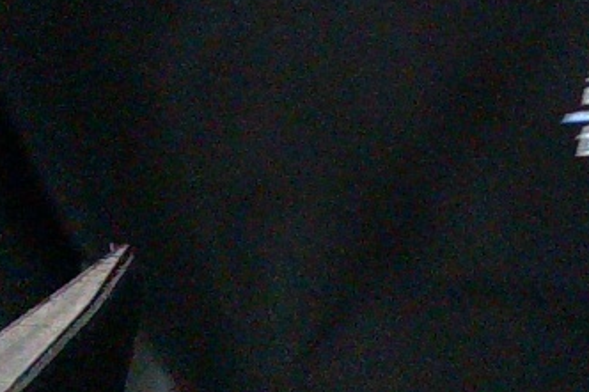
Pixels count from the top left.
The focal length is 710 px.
distance, fingertips to the black T-shirt at (378,62) (mm) ... 148
